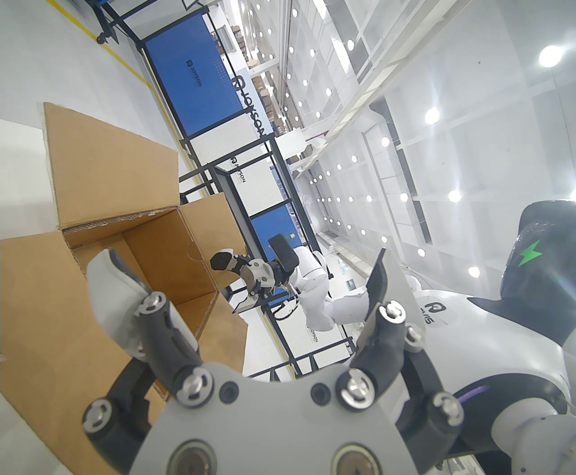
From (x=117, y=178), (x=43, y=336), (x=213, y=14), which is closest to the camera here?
(x=43, y=336)

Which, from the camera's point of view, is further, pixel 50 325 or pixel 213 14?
pixel 213 14

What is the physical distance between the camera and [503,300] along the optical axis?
388mm

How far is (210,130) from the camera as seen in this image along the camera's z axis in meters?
3.064

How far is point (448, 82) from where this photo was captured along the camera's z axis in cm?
359.8

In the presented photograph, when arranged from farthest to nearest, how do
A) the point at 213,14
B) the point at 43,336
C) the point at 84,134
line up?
the point at 213,14
the point at 84,134
the point at 43,336

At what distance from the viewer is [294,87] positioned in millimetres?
5623

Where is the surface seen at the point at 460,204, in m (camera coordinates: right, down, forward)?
(3.687, -0.727, 4.120)

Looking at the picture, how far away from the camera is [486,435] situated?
0.925ft

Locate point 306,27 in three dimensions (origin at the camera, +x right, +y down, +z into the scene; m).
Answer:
(0.684, -4.662, 4.428)

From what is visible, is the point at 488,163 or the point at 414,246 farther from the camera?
the point at 414,246

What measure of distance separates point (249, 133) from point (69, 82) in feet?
6.866

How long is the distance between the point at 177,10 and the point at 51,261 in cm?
398.7

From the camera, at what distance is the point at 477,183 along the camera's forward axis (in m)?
3.795

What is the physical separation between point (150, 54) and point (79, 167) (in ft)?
12.852

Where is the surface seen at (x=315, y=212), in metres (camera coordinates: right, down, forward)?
(1.212, -0.877, 6.561)

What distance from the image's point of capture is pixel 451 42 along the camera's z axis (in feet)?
10.793

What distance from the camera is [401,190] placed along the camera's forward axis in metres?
5.025

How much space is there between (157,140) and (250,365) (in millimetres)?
2740

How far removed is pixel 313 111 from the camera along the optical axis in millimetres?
5757

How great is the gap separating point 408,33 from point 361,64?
3.874 ft

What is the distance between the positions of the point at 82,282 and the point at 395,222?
6.302 m

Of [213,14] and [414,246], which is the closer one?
[213,14]
